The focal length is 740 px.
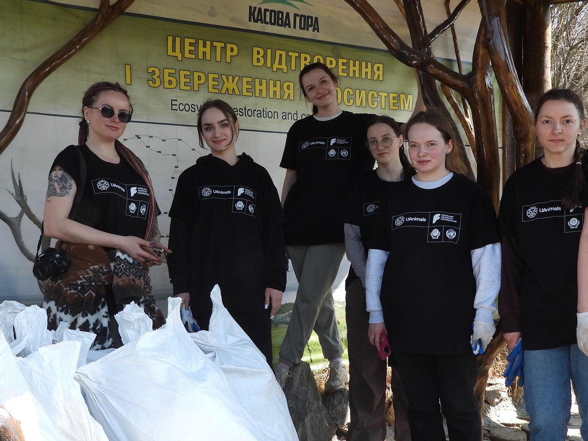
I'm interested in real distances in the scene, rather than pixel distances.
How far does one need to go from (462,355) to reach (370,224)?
2.82 feet

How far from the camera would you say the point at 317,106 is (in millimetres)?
4039

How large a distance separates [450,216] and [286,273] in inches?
41.2

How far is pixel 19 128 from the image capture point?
4020 millimetres

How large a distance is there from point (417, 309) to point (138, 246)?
3.78ft

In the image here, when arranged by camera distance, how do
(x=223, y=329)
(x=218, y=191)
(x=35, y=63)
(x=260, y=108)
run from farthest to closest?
(x=260, y=108) → (x=35, y=63) → (x=218, y=191) → (x=223, y=329)

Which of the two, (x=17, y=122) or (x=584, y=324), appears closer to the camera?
(x=584, y=324)

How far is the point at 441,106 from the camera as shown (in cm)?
364

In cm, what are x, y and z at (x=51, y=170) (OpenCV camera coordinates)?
(-97, -20, 296)

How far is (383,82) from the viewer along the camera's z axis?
545 cm

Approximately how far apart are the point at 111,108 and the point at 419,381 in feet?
5.59

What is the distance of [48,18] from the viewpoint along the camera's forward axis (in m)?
4.13

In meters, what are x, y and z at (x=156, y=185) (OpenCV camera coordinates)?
(-0.83, -0.21, 4.48)

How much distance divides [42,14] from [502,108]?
3.64 metres

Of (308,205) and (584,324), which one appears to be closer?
(584,324)

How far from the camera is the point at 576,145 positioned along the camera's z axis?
9.74ft

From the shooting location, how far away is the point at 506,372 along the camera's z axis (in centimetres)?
303

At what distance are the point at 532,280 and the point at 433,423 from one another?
0.75m

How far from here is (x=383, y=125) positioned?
141 inches

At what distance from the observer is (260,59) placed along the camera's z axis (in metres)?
4.88

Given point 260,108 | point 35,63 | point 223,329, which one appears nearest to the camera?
point 223,329

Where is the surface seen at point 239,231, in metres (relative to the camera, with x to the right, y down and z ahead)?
(-0.25, 0.05, 3.43)

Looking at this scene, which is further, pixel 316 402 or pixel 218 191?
pixel 316 402
